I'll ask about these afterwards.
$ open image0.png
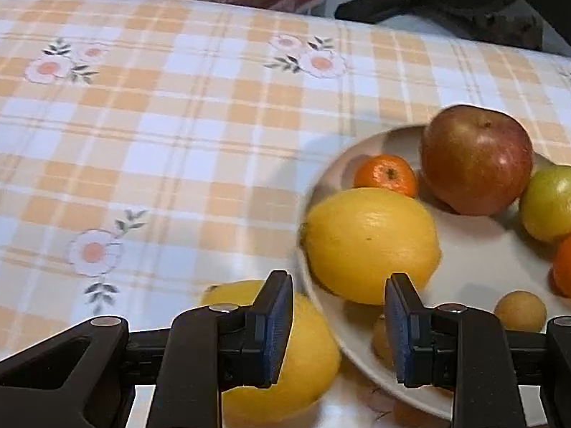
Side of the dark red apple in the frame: right.
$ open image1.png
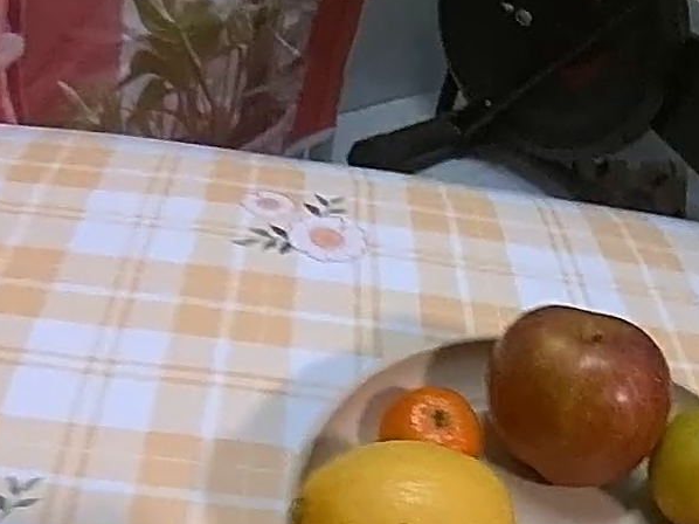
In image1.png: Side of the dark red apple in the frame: right.
